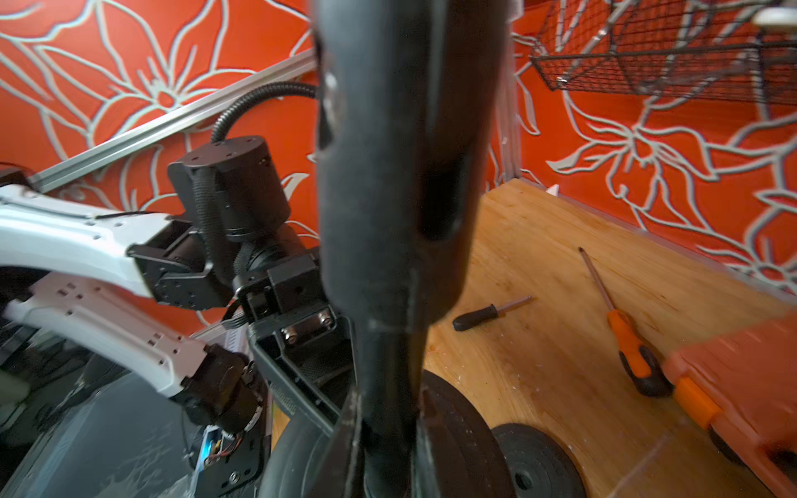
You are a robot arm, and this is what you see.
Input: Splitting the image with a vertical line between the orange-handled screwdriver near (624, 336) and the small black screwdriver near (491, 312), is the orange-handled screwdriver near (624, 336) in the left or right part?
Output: Right
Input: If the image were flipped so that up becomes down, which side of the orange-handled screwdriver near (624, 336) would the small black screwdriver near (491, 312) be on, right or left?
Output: Left
